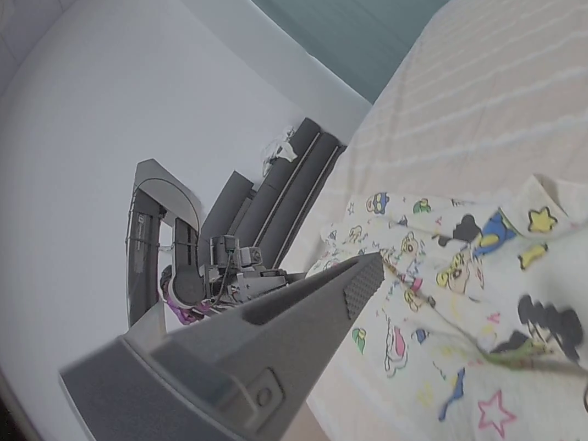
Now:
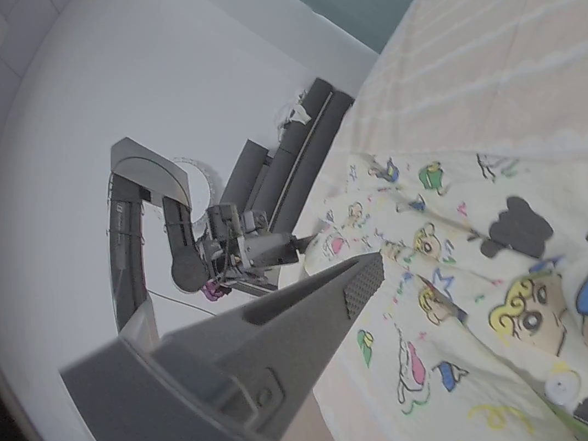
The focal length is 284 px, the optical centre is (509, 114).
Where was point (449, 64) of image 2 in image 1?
[433, 129]
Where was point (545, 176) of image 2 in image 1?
[487, 216]
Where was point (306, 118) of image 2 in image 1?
[292, 156]
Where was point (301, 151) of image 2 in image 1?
[284, 188]
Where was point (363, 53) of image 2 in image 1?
[353, 98]
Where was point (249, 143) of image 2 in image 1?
[235, 174]
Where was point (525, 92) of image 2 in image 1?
[483, 160]
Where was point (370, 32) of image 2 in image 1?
[360, 79]
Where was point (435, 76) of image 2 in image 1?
[422, 138]
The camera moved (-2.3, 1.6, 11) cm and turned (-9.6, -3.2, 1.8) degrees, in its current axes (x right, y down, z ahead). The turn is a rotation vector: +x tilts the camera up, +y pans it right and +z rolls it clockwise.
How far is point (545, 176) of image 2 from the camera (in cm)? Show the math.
Same point in image 1: (487, 216)
Lens distortion: small
With the camera's turn undone = (487, 216) rotated by (9.6, 3.2, -1.8) degrees = (506, 165)
Disparity in x = 506 − 545 = -39 px
Pixels from centre = 506 − 509 = -3 px
Depth = (focal length × move right − pixels from centre × move ahead) / disparity = (284 × (-2.3) − (-3) × 11) / (-39) = (-653.2 − (-33)) / (-39) = -620.2 / (-39) = 15.9 cm
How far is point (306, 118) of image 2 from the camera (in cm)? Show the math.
Same point in image 1: (292, 156)
Lens distortion: too large to triangulate
Estimated depth ≈ 174.4 cm
